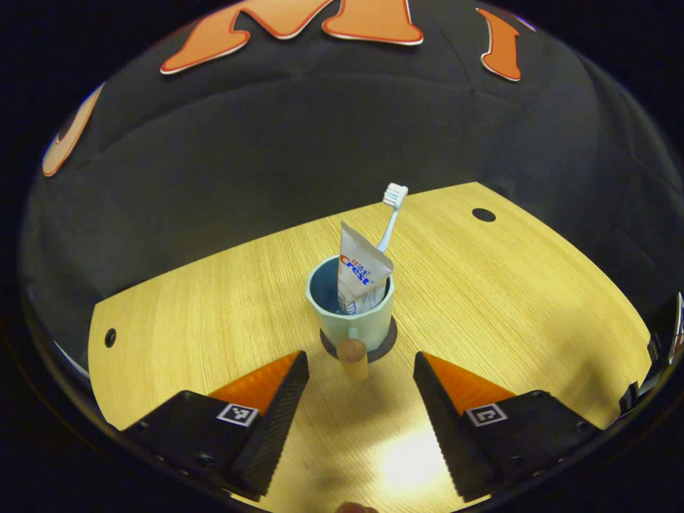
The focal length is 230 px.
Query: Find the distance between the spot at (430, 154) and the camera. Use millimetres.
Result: 419
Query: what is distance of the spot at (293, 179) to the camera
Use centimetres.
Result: 38.2
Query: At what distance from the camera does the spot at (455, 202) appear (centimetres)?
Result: 46.0
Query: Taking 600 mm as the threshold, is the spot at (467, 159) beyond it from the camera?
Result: No
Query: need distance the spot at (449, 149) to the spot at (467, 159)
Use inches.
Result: 2.8
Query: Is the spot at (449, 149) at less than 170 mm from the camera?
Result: No
